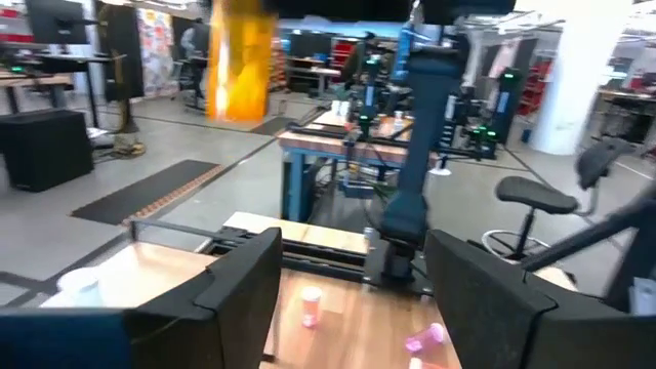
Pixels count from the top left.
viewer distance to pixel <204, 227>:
8 feet
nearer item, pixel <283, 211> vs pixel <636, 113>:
pixel <283, 211>
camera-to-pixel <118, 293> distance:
1 foot
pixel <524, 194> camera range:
6 feet
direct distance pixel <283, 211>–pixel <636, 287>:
7 feet
